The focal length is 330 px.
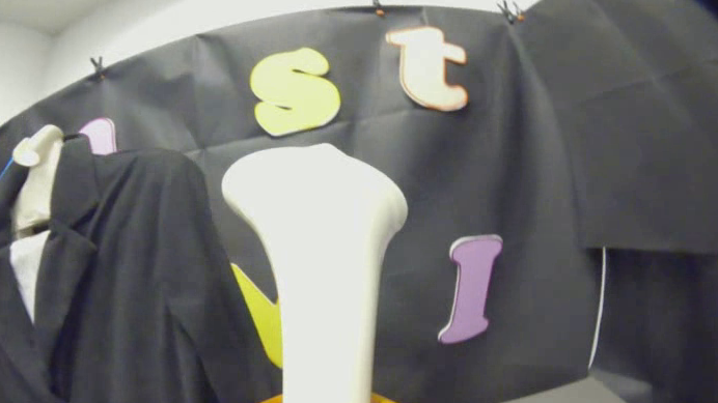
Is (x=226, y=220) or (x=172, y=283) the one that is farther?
(x=226, y=220)

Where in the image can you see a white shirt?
(28, 272)

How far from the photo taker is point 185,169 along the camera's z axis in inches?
11.28

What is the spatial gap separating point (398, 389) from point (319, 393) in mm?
789

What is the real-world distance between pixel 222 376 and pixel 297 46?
2.615 ft

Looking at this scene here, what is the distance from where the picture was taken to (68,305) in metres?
0.204

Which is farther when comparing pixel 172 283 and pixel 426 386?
pixel 426 386

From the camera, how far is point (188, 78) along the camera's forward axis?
28.70 inches

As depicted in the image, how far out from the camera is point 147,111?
2.371 feet

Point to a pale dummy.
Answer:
[36,174]

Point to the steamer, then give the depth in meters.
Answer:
(321, 298), 0.111 meters

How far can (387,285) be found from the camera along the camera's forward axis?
2.316ft

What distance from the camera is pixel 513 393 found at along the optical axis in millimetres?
727

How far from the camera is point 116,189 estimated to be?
25.3 centimetres

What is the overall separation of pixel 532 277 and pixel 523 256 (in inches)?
2.64

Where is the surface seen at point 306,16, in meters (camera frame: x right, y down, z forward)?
(-0.118, -0.576, 0.742)

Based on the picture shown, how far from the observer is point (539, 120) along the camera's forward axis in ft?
2.422

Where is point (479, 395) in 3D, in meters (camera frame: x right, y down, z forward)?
(0.354, 0.587, 0.727)

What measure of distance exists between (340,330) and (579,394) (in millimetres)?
569

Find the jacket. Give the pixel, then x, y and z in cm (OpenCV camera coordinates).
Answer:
(112,298), at (-21.3, 8.6, 21.9)
